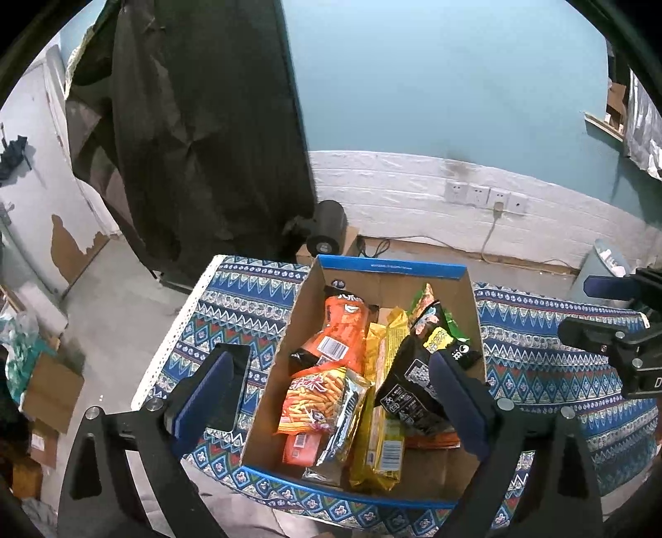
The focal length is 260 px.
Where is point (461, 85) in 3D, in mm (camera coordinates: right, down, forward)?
(393, -578, 516)

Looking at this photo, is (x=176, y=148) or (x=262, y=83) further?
(x=262, y=83)

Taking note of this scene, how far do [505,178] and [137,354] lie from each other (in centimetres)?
162.6

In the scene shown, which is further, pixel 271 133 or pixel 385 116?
pixel 385 116

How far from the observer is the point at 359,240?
1.079 metres

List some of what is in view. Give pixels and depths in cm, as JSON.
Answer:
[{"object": "dark curtain", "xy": [207, 124], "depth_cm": 40.5}, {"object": "black bag", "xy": [414, 385], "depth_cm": 20.6}, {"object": "patterned blue cloth", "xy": [232, 298], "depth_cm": 46.8}, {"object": "orange bag", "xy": [346, 327], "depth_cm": 31.7}, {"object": "blue-rimmed cardboard box", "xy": [385, 267], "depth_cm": 35.7}]

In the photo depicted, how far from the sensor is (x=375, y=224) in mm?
1008

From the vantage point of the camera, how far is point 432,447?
231 millimetres

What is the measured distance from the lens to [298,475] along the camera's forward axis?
0.236 metres

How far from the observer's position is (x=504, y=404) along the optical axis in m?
0.064

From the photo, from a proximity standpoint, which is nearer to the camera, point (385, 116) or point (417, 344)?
point (417, 344)

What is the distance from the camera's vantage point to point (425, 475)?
0.231 metres

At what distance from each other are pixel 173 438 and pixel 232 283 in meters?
0.456

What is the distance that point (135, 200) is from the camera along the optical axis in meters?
0.468

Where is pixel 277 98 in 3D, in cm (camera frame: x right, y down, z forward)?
(-14.9, -52.0, 58.6)

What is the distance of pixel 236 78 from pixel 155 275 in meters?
0.970

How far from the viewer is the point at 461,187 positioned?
770 millimetres

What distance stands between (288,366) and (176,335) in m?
0.279
